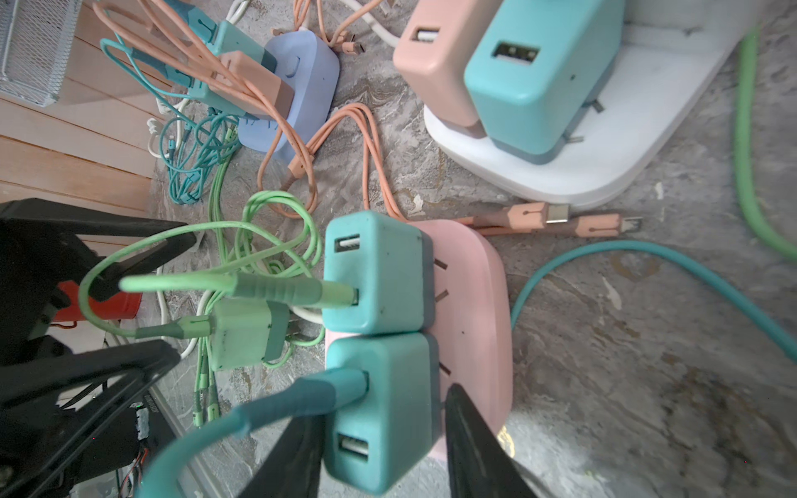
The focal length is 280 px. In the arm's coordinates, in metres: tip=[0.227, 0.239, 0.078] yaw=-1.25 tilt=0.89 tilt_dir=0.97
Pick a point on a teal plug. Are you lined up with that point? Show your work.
Teal plug: at (383, 431)
Going straight down, the gripper lands at: (376, 402)
Gap right in the picture ≈ 0.011 m
Gap up in the picture ≈ -0.002 m
Picture right, in the arm's axes = (cos(yaw), sin(yaw)) = (cos(-1.25), sin(-1.25)) = (0.315, -0.949)
Picture up, in the arm's axes = (-sin(yaw), cos(yaw)) = (0.949, 0.315)
Move = gap right × picture right + gap up × picture up = 0.011 × (0.315, -0.949) + (-0.002) × (0.949, 0.315) = (0.002, -0.011) m
Goal = tip + move = (0.227, 0.239) + (0.002, -0.011) = (0.229, 0.228) m
Length of the move = √(0.002² + (-0.011)²) = 0.011 m
Lined up (within 0.02 m)? 0.011 < 0.02, so yes
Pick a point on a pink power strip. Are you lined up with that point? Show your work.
Pink power strip: at (471, 330)
Going straight down, the gripper lands at: (376, 402)
Gap right in the picture ≈ 0.023 m
Gap up in the picture ≈ 0.021 m
Picture right, in the arm's axes = (cos(yaw), sin(yaw)) = (cos(-1.25), sin(-1.25)) = (0.315, -0.949)
Picture up, in the arm's axes = (-sin(yaw), cos(yaw)) = (0.949, 0.315)
Move = gap right × picture right + gap up × picture up = 0.023 × (0.315, -0.949) + 0.021 × (0.949, 0.315) = (0.027, -0.015) m
Goal = tip + move = (0.227, 0.239) + (0.027, -0.015) = (0.254, 0.224) m
Length of the move = √(0.027² + (-0.015)²) = 0.031 m
Lined up (within 0.02 m)? 0.031 ≥ 0.02, so no
